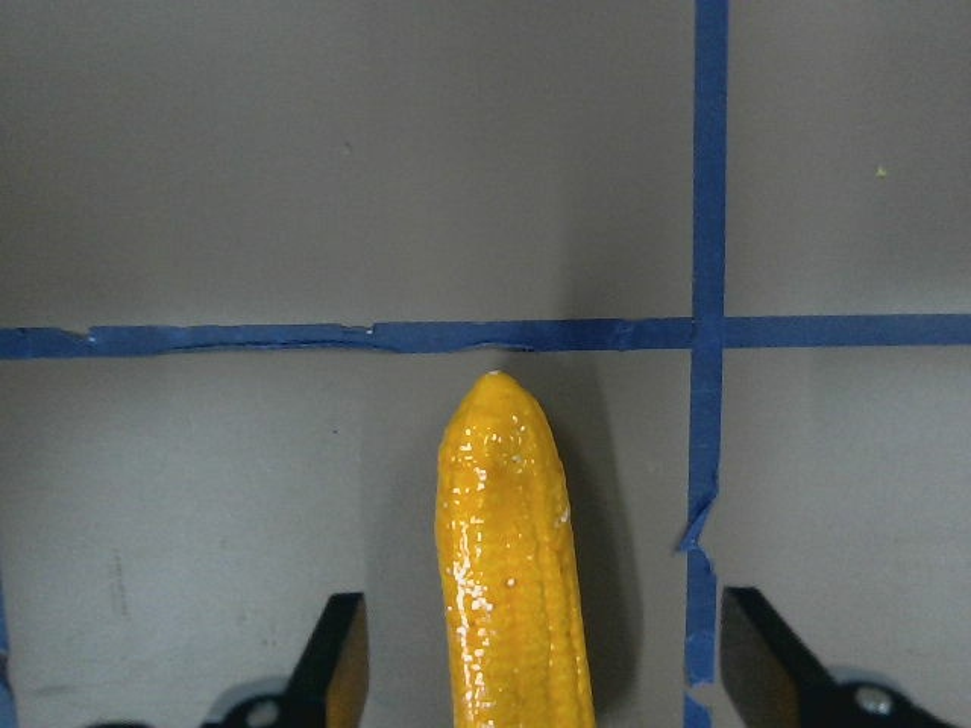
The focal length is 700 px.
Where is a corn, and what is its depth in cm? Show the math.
Pixel: (515, 561)
Opposite edges: (439, 559), (573, 546)
Size in pixels = √((573 − 439)² + (559 − 546)²) = 135 px
Physical size ≈ 3.9 cm
Depth = focal length × physical size / size in pixels = 700 × 3.9 / 135 = 20.2 cm
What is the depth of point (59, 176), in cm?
21.1
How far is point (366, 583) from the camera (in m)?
0.230
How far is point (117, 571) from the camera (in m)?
0.229
